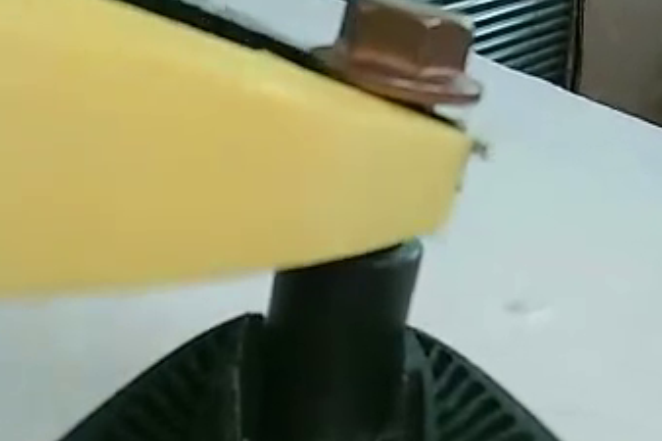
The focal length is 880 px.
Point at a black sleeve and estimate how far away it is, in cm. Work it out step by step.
Location: (331, 391)
Edge pixels: (244, 355), (403, 377)
Span in pixels = sqrt((403 - 244)^2 + (377 - 355)^2) = 161 px
Actual span ≈ 2.3 cm
Depth = focal length * actual span / span in pixels = 880 * 2.3 / 161 = 12.6 cm
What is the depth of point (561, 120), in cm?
53.9
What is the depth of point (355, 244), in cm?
10.1
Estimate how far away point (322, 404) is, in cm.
12.1
